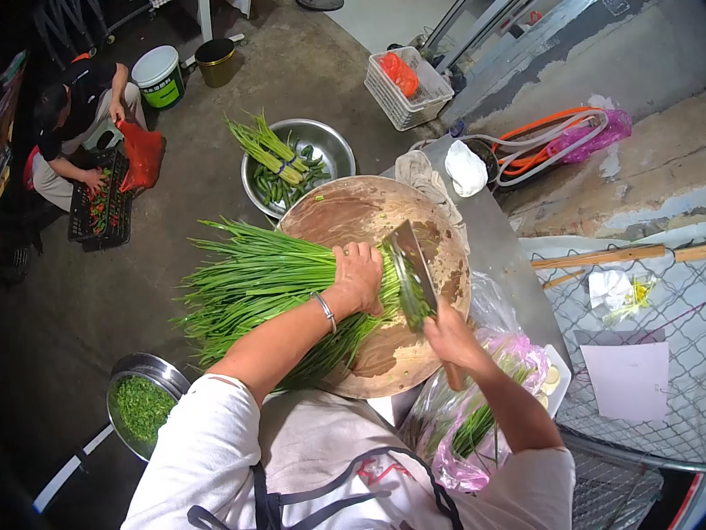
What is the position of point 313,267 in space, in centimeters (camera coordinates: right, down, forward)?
(-6.8, 0.4, 46.7)

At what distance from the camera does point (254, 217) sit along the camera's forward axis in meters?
1.23

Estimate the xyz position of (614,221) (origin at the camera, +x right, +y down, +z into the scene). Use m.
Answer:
(0.777, -0.127, 0.523)

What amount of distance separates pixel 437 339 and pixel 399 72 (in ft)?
4.90

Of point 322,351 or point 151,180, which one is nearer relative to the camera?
point 322,351

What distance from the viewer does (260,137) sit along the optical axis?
3.900 ft

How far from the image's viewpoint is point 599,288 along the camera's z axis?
64.6 cm

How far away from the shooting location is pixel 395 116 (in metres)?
1.50

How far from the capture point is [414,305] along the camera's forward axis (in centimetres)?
48.1

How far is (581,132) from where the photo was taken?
0.78 m

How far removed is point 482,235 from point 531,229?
32.3 centimetres

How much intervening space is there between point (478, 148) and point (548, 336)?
1145 mm

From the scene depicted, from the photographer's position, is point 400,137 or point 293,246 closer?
point 293,246

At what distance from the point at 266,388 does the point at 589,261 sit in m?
1.01

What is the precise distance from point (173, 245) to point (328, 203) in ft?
3.56

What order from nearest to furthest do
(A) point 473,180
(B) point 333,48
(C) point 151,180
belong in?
(A) point 473,180, (C) point 151,180, (B) point 333,48

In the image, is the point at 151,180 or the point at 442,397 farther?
the point at 151,180

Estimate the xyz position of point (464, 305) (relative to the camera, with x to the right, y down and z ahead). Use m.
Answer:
(0.268, 0.099, 0.618)

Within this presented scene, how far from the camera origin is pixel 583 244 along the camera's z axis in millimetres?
661

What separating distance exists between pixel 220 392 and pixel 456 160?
2.499ft

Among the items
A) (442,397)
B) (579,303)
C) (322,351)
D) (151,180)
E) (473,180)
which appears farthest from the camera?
(151,180)

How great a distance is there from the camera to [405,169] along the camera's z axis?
2.225ft

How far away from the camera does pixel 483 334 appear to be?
0.64 metres
